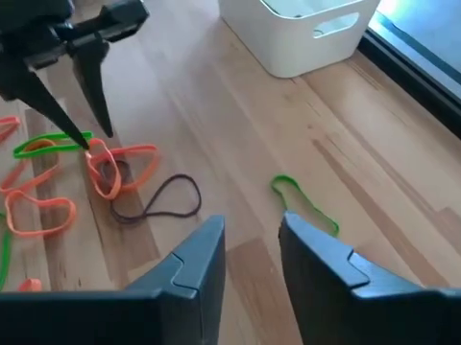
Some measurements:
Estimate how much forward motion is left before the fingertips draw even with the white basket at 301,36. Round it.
It's 0.25 metres.

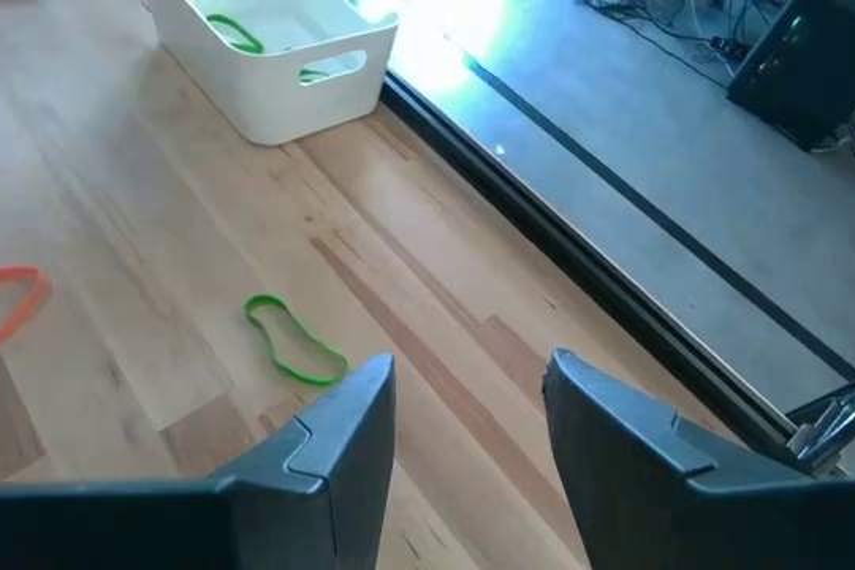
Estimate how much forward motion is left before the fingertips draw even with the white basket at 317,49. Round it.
It's 0.28 metres.

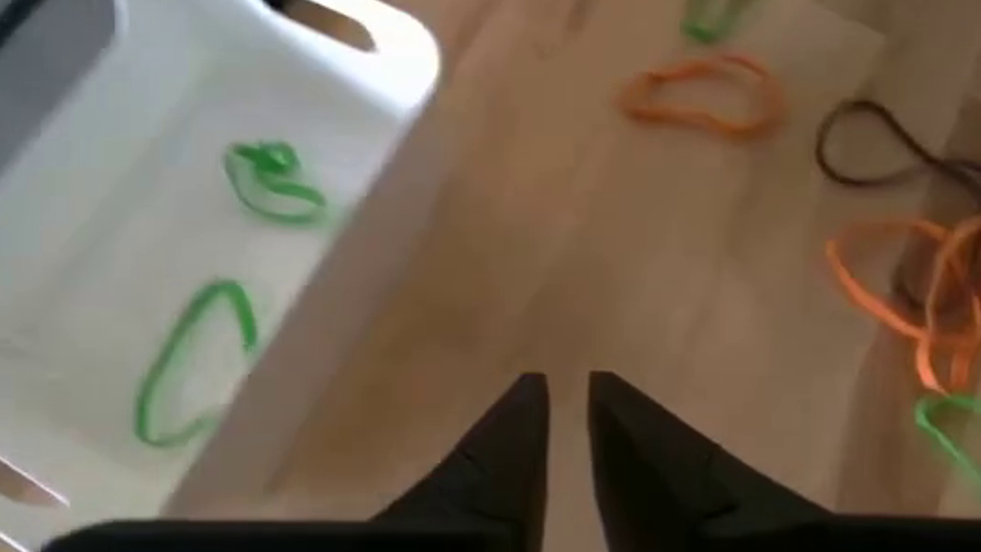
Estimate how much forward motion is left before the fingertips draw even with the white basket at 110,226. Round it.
It's 0.16 metres.

